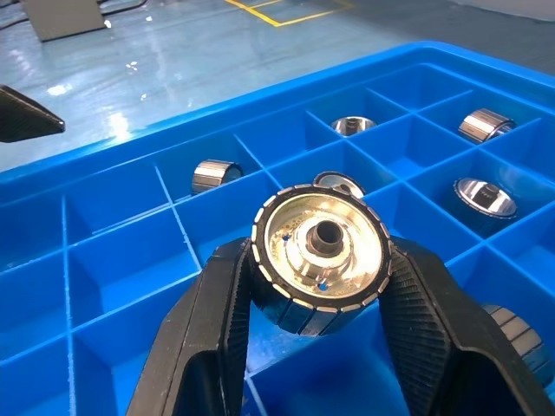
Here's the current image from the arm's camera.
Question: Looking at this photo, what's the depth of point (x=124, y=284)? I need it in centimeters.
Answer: 18.4 cm

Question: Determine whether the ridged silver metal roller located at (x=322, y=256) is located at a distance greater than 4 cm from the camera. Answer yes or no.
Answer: Yes

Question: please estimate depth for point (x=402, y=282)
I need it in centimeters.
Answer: 7.8 cm

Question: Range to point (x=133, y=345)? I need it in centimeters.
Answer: 15.1 cm

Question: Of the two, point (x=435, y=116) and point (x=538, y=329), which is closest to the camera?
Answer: Point (x=538, y=329)

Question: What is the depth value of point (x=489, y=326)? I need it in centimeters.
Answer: 6.2 cm

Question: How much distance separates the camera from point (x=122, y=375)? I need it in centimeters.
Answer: 15.0 cm

